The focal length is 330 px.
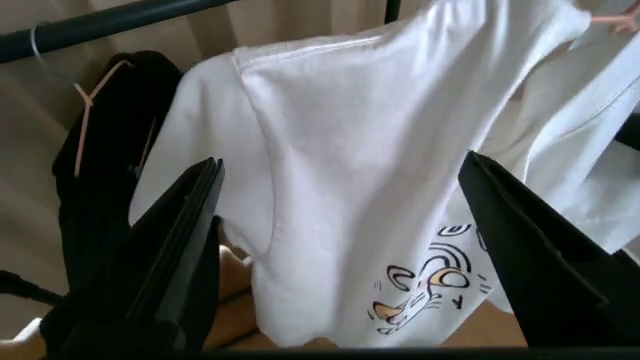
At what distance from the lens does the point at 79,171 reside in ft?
1.140

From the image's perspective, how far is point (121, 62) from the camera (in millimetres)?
449

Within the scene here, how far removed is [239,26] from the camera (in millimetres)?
628

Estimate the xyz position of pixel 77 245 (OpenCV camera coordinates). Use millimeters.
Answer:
(-252, 71, 337)

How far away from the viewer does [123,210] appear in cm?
38.4

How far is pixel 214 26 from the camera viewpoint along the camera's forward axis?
612 millimetres

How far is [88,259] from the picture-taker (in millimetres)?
345

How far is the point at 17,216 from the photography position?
0.756 meters

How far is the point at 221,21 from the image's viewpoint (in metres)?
0.607

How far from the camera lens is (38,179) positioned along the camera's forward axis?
0.718 meters
